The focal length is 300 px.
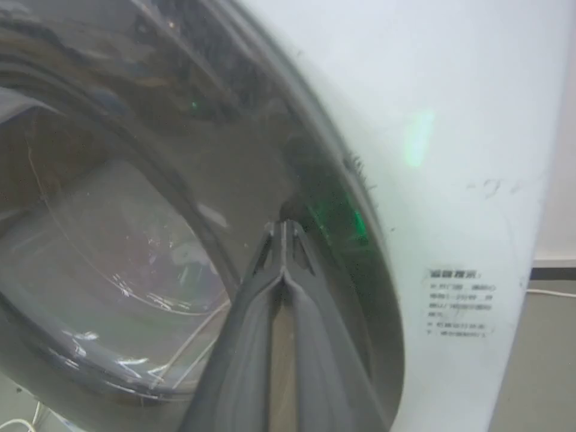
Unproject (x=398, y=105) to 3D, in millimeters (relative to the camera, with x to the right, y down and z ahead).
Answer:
(40, -41, 110)

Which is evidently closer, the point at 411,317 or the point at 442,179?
the point at 442,179

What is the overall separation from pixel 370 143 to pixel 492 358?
0.440 ft

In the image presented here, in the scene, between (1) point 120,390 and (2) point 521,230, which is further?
(1) point 120,390

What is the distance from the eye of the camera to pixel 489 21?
0.091 meters

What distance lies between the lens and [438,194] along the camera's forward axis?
121 millimetres

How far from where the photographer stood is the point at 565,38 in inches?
3.46

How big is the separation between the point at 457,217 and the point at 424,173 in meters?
0.024

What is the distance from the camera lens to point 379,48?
0.336 feet

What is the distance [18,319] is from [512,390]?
2.516ft

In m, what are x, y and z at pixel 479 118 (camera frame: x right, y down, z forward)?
(0.067, -0.034, 0.105)

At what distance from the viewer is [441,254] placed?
0.133 meters

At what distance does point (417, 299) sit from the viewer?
0.149 meters

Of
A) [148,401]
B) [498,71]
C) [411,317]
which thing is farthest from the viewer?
[148,401]

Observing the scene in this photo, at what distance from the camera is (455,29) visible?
0.310ft

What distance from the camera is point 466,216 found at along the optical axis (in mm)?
123

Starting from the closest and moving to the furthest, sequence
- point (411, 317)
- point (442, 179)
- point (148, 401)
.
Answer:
point (442, 179), point (411, 317), point (148, 401)

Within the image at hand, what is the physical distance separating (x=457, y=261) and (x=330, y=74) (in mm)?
97

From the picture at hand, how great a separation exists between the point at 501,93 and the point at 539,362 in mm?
701

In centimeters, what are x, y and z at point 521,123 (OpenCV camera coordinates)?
(8.1, -3.2, 10.2)

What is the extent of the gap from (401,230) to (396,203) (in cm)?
1.4

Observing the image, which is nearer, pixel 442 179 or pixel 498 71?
pixel 498 71

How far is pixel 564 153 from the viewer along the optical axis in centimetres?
57.3
